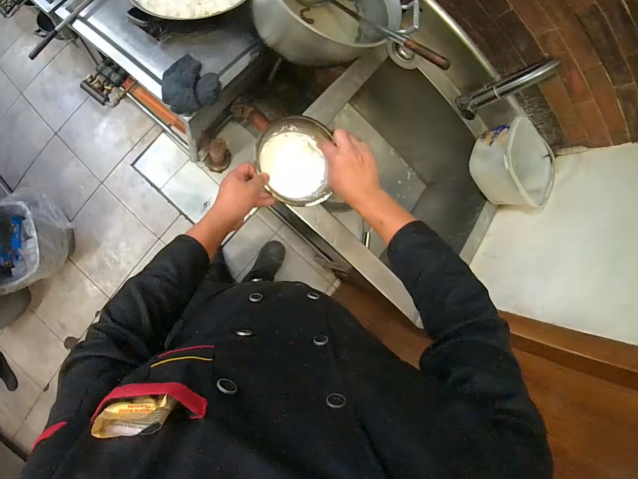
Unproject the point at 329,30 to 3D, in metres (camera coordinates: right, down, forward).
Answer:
(0.047, -0.543, 0.699)

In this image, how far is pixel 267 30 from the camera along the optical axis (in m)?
0.62

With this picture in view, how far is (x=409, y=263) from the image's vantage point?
0.43 metres

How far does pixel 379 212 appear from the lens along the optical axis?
1.596ft

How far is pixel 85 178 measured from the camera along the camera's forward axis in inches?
46.67

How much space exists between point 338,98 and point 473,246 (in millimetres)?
553

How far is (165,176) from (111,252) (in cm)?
45.0

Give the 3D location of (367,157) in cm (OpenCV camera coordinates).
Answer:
(8.3, -13.5, 51.5)

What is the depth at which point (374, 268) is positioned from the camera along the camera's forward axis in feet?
2.45

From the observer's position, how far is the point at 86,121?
1161 mm

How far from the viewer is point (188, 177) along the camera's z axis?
1.37m

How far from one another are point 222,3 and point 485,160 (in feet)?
2.60

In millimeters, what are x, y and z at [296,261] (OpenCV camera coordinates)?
(-110, 105, 1539)

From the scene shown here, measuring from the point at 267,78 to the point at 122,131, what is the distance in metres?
0.75

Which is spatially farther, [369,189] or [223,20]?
[223,20]

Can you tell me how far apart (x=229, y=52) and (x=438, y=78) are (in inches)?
23.11

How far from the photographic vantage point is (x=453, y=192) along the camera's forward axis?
1.09 meters

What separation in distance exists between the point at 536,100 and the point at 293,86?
1094 mm

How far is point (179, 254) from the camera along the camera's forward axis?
412 mm
